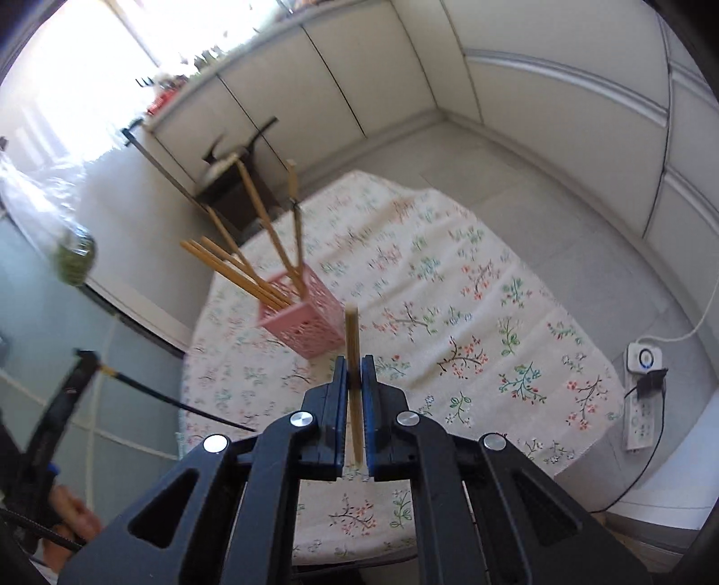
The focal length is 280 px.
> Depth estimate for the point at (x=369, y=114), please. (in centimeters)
108.3cm.
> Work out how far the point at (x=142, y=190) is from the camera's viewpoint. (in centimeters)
72.6cm.
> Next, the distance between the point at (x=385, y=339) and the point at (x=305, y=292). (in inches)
4.6in.
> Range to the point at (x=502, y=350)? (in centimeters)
26.9cm.
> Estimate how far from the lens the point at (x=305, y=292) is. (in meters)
0.303m.
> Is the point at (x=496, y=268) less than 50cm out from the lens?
Yes.
